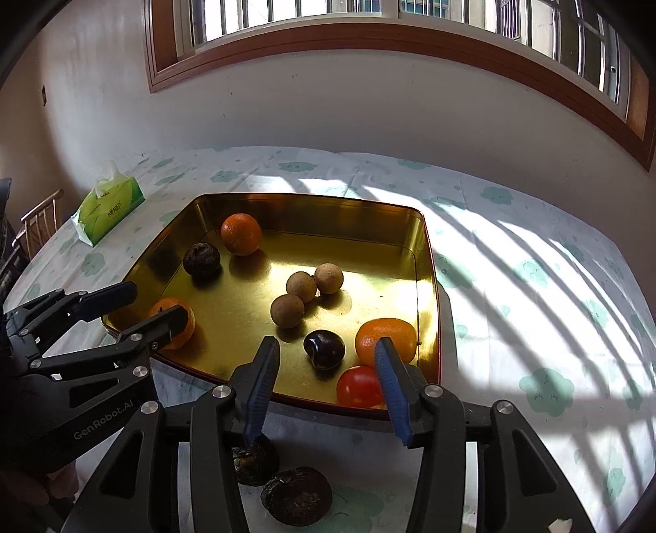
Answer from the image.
(1) Can you see whether the spot at x=464, y=128 or the tomato @ x=359, y=386 is farther from the camera?
Solution: the spot at x=464, y=128
(2) Estimate the real-world distance between the cloth @ x=533, y=295 and the tomato @ x=359, y=386. Answer in centimeters. A rough figure will do. Say it as you would aloud.
Solution: twenty-one centimetres
(3) What's the depth of the cloth @ x=533, y=295 in this frame? Answer in centimeters. A rough figure will do. Say it as you would aloud.
Solution: twenty centimetres
(4) Compute the norm of the vector from the spot at x=192, y=153 to the tray @ x=429, y=263. Answer in centimeters. A rough figure will do. Say it as you would aloud.
Solution: sixty centimetres
